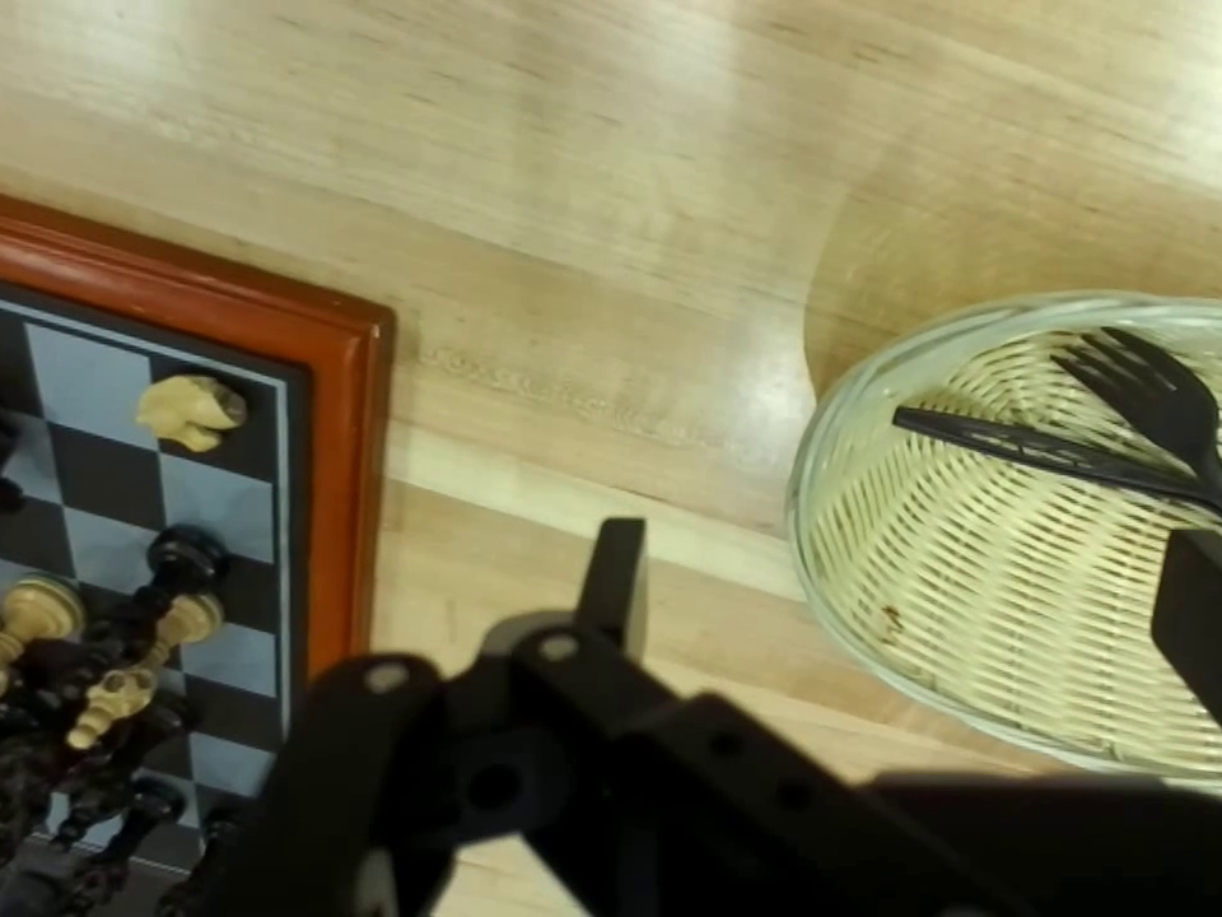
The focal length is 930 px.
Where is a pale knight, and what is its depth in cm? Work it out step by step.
Position in the image: (190, 412)
Opposite edges: (144, 392), (238, 428)
Size in pixels = sqrt((238 - 144)^2 + (428 - 392)^2) = 101 px
Real size ≈ 3.2 cm
Depth = focal length * real size / size in pixels = 930 * 3.2 / 101 = 29.5 cm
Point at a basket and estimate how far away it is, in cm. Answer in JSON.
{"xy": [992, 623], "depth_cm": 31.9}
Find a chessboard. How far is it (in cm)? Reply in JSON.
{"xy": [345, 511], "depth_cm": 33.5}
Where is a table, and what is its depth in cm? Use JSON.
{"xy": [532, 319], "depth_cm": 30.0}
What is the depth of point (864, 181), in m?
0.264
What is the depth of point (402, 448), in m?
0.334
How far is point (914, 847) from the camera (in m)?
0.074
